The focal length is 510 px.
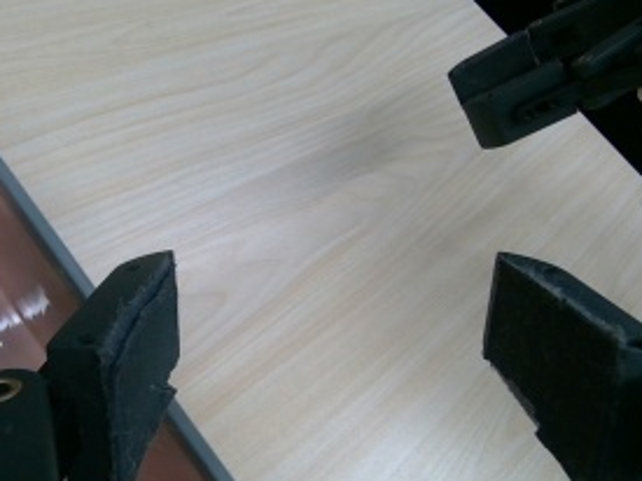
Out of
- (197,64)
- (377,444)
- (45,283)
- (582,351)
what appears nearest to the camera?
(582,351)

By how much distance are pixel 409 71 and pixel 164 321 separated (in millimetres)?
411

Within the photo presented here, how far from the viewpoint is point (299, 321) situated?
28.7 cm

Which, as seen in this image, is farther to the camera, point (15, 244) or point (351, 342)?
point (351, 342)

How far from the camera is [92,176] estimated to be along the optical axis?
0.277 metres

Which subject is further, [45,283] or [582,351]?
[45,283]

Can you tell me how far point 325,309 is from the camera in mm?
299

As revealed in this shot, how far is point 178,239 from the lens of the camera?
28.0cm

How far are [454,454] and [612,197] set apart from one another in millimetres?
324

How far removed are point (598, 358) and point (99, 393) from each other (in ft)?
0.227

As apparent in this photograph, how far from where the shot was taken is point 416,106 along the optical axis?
0.431 meters

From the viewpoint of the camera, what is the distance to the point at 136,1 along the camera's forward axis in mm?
357

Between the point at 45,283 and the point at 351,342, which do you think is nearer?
the point at 45,283

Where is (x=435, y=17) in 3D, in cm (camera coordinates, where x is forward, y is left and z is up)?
(51.5, -11.2, 22.1)

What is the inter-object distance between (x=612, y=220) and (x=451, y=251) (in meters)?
0.200

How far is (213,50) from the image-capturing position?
36.5 centimetres

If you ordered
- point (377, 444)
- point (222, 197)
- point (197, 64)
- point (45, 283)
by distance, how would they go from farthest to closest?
point (197, 64), point (222, 197), point (377, 444), point (45, 283)

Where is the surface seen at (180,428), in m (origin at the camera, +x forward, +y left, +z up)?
(0.148, 0.042, -0.057)

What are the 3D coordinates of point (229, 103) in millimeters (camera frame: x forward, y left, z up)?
(346, 63, 93)

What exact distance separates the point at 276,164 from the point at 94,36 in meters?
0.145

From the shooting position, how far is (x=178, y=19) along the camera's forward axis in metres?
0.365

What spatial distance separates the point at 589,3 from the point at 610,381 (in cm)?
22.9

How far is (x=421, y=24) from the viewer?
498 millimetres
